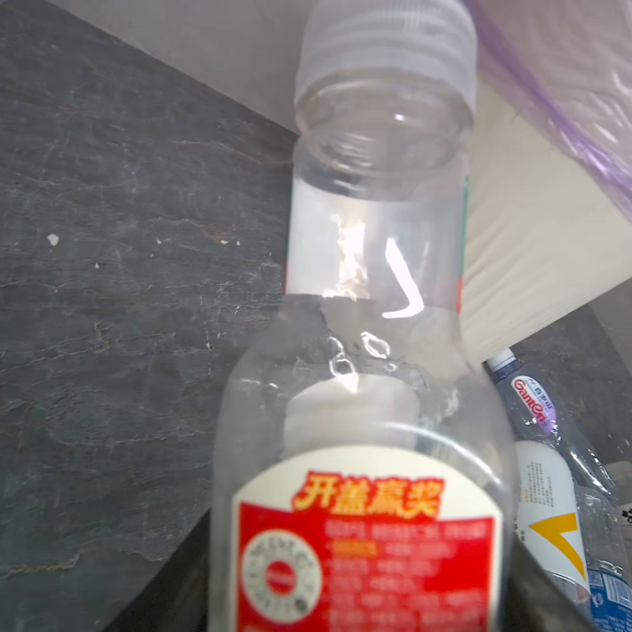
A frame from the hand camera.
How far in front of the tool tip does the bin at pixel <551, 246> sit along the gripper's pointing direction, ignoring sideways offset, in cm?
15.2 cm
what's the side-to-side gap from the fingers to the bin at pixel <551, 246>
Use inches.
5.1 in to the right
